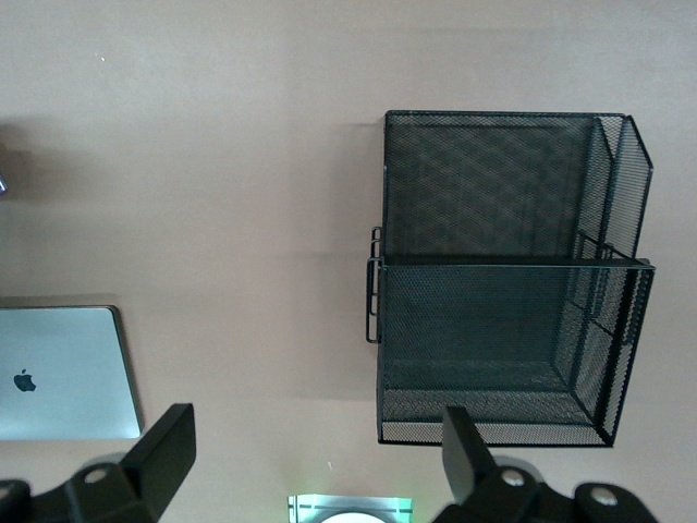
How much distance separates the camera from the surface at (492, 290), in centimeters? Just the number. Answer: 54.6
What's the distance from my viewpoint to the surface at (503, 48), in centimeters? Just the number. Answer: 46.4
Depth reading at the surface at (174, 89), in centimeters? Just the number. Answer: 48.6
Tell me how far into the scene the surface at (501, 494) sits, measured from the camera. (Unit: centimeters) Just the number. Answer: 9.9
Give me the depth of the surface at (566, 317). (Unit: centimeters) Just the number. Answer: 54.1
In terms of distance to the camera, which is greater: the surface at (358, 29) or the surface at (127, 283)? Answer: surface at (127, 283)
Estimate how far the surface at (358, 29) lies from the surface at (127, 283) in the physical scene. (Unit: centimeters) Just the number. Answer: 43.1
